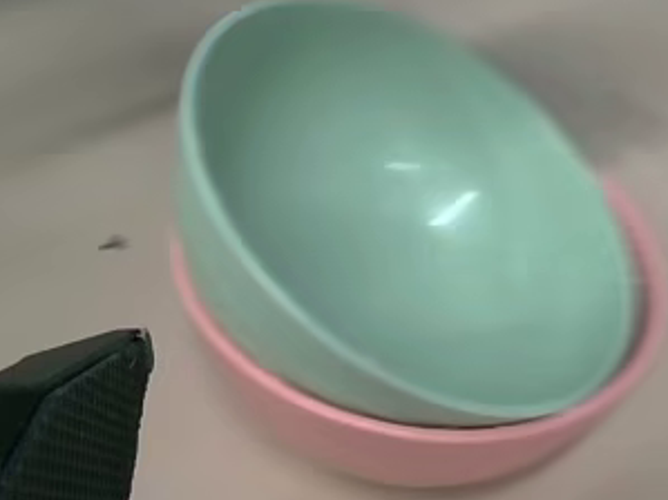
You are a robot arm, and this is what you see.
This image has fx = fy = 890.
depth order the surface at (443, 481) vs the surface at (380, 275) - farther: surface at (380, 275)
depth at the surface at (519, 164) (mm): 281
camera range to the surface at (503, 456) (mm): 210
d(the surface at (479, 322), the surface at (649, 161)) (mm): 147
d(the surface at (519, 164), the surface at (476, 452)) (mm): 111
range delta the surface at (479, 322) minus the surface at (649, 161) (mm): -101
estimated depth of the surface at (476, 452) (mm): 203
